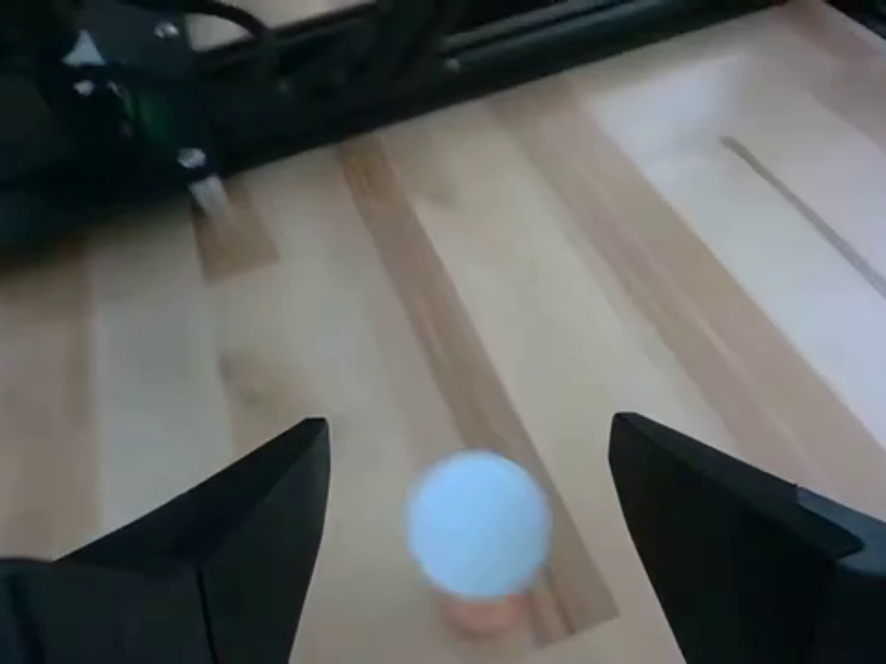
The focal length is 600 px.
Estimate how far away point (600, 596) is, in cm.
15.3
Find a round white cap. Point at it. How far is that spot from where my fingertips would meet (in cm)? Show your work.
Where the fingertips would meet: pixel (467, 442), depth ≈ 11.0 cm
Round white cap: pixel (482, 526), depth ≈ 10.6 cm
Forward = object depth − fingertip depth = 10.6 − 11.0 = -0.4 cm
Right of the fingertips ≈ 0.3 cm
Down from the fingertips ≈ 1.5 cm
Distance = √(forward² + right² + down²) = √((-0.4)² + 0.3² + 1.5²) = 1.6 cm
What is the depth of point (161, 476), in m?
0.187
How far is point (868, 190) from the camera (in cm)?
21.9
